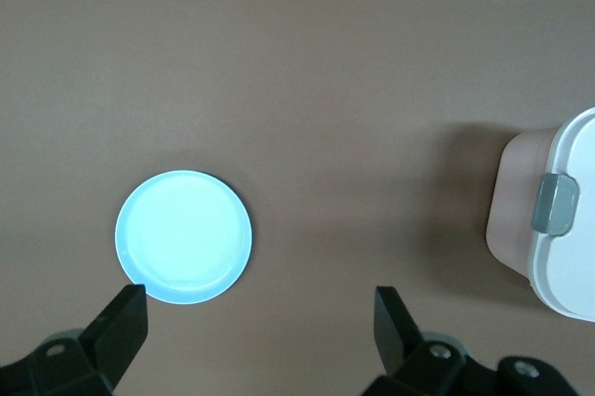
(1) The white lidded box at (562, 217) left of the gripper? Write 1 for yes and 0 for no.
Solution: 0
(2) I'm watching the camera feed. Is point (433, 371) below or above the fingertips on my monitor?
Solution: below
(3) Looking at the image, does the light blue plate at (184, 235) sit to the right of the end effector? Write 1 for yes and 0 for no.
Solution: 0
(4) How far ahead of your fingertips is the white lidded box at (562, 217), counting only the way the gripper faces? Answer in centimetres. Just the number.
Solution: 24.3
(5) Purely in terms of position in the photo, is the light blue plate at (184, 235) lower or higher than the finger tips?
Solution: higher
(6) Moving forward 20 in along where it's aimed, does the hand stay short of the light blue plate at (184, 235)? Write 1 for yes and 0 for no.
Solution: 0
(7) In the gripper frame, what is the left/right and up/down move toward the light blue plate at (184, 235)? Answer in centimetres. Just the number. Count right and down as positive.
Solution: (-13.2, 7.5)
